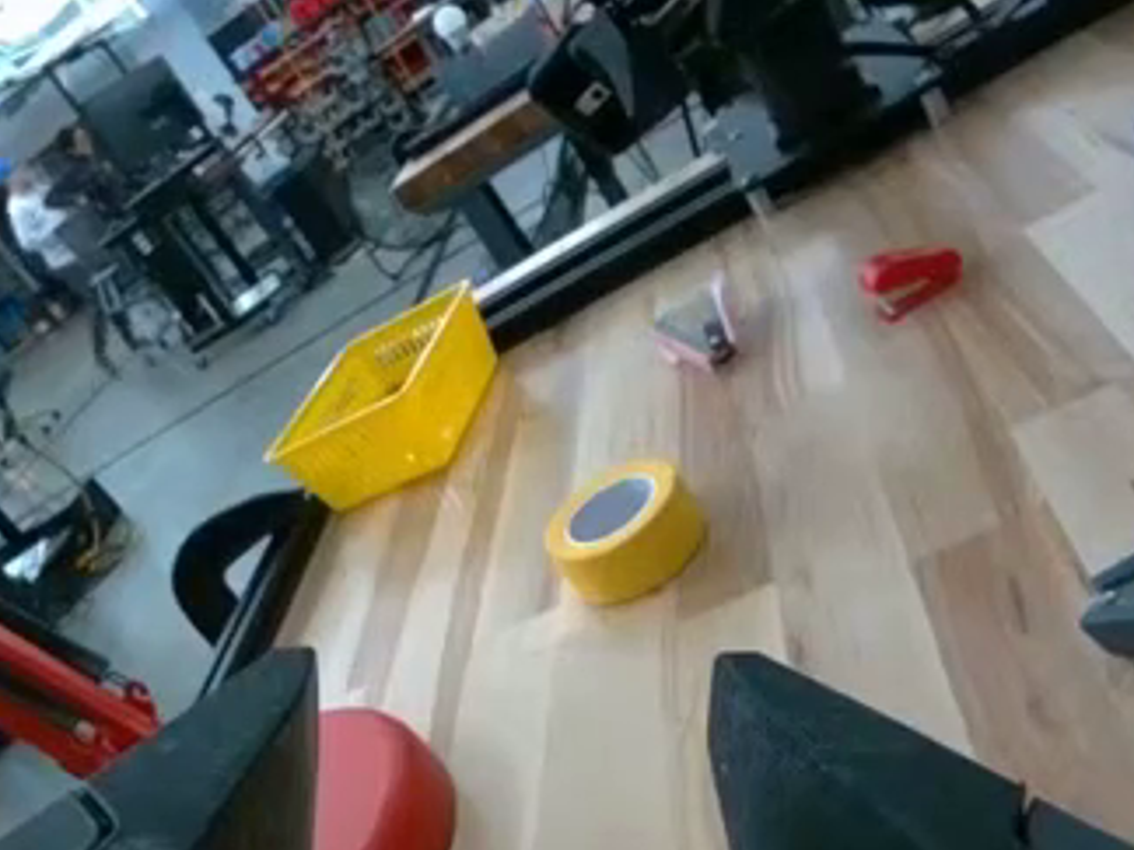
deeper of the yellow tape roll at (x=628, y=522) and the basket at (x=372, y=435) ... basket
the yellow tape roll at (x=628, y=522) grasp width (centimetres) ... 6
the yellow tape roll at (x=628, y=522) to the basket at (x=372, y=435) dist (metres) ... 0.26
